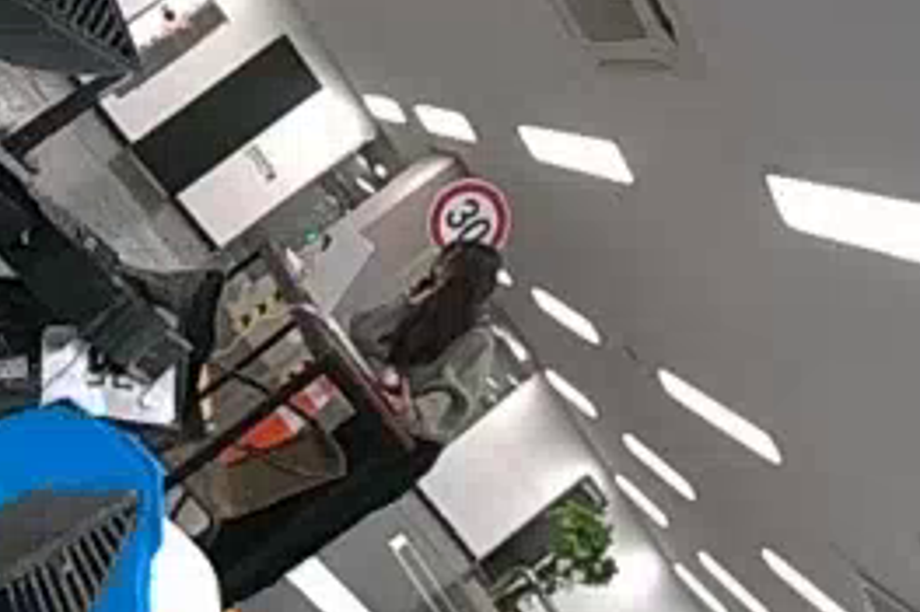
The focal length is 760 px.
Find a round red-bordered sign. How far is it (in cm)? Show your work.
Position in the image: (470, 208)
Endpoints: (432, 213), (508, 213)
Apparent size = 508 − 432 = 76 px
True size ≈ 38.7 cm
Distance from the camera = focal length × true size ÷ apparent size = 760 × 38.7 ÷ 76 = 387.0 cm
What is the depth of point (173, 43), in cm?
694.1
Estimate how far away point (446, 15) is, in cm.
462.0
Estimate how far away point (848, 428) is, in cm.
377.3
